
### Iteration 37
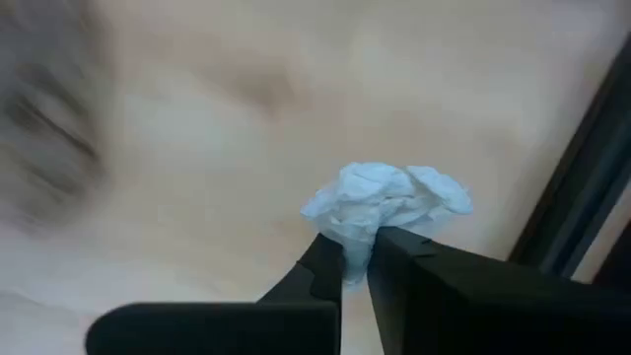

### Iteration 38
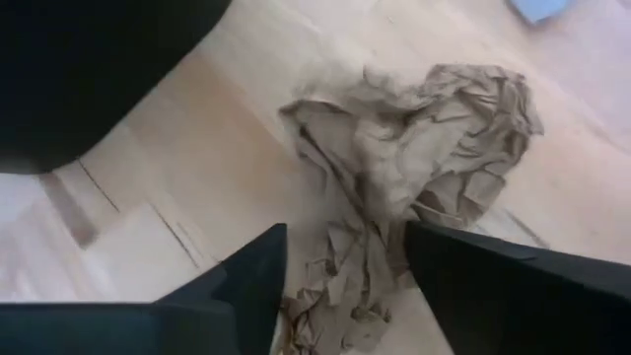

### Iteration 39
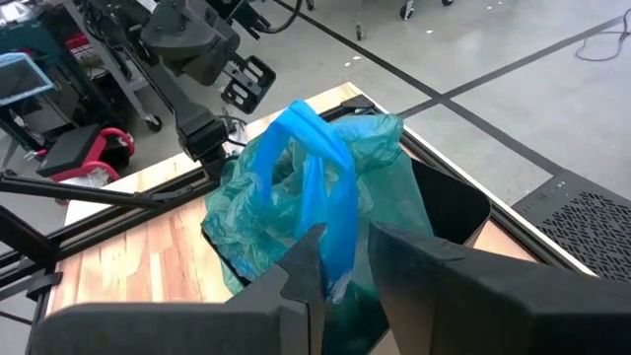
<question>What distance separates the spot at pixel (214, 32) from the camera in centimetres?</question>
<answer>Roughly 24.1 cm.</answer>
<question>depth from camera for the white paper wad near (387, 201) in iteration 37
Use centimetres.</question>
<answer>Depth: 9.9 cm.</answer>
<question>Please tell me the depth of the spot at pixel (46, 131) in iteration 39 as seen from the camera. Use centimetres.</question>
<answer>Depth: 221.7 cm.</answer>
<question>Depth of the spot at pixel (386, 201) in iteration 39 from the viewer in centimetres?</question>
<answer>The depth is 17.3 cm.</answer>
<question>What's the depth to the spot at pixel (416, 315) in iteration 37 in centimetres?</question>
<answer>It's 6.3 cm away.</answer>
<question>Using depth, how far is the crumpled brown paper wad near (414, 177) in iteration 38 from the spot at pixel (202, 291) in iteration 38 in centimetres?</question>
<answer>Somewhere around 6.9 cm.</answer>
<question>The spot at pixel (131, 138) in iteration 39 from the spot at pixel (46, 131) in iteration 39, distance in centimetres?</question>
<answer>My estimate is 64.0 cm.</answer>
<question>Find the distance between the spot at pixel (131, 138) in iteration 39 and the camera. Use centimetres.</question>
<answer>Roughly 216.0 cm from the viewpoint.</answer>
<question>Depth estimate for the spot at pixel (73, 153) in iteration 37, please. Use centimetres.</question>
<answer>Estimated at 15.9 cm.</answer>
